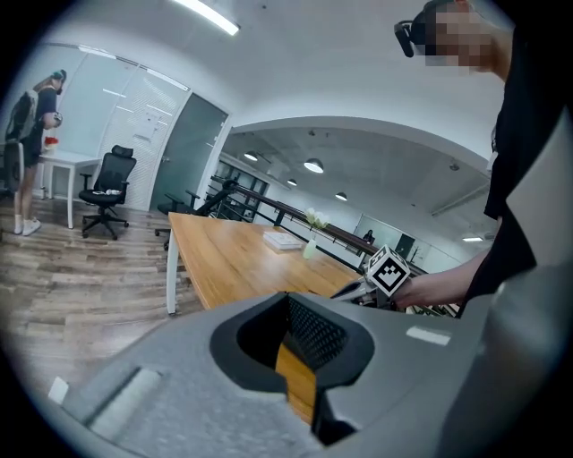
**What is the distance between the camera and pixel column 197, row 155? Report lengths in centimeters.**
Maybe 224.3cm.

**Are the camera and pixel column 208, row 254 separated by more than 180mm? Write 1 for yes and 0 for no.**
1

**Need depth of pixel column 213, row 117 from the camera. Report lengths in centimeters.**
It's about 209.7cm away.

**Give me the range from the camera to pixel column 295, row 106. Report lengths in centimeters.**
160.0cm or so.

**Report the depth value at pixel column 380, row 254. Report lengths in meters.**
0.261m, roughly.

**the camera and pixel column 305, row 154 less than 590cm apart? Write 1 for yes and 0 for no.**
1

